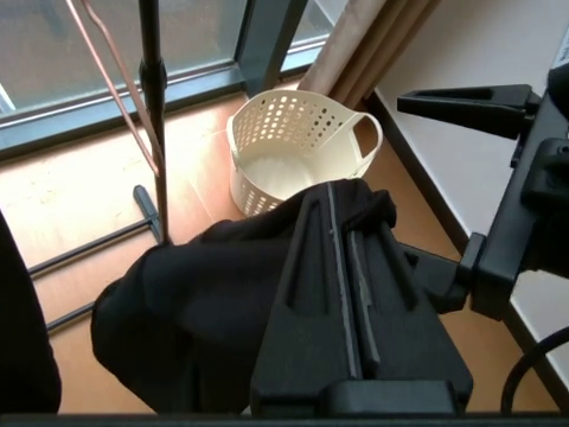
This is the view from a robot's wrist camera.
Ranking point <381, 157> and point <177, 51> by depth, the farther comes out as point <381, 157>.
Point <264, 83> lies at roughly 138 centimetres from the camera.
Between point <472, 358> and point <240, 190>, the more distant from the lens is point <472, 358>.
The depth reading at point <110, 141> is 131 centimetres.
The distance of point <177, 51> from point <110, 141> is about 37 centimetres.
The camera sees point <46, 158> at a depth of 123 centimetres.
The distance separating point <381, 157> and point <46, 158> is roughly 120 centimetres.
